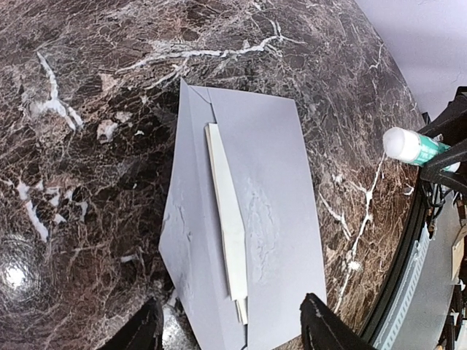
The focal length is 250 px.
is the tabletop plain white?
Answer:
No, it's dark brown with white marble-like veins.
how far do the fingers have to go forward to get to the spot located at <228, 219>
Measure in inches. Digits only.
Answer:
3.3
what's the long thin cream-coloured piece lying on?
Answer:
a creased pale grey sheet
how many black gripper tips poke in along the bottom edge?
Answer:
There are two.
